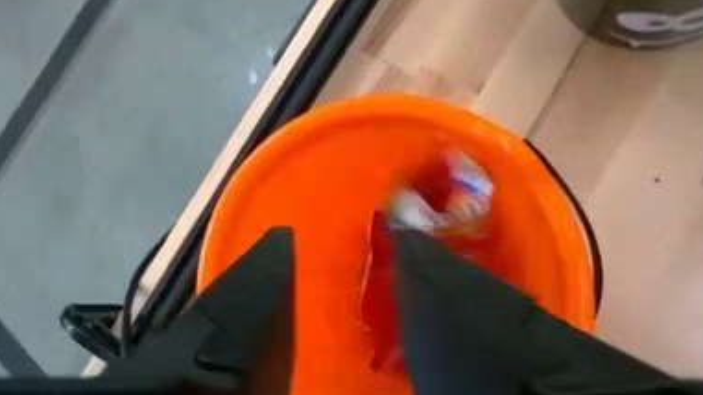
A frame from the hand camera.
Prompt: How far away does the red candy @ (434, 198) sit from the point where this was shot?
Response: 32 centimeters.

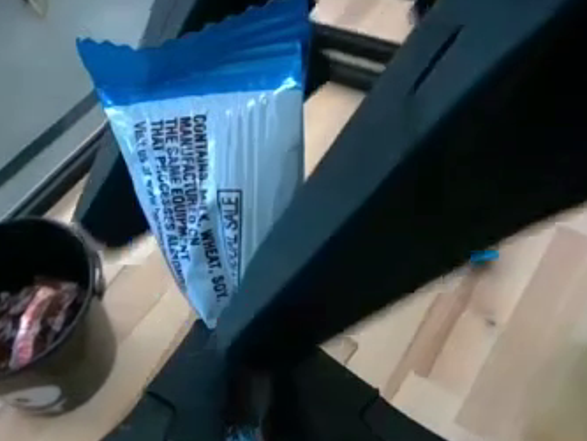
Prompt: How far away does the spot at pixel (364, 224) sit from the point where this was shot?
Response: 7 centimeters.

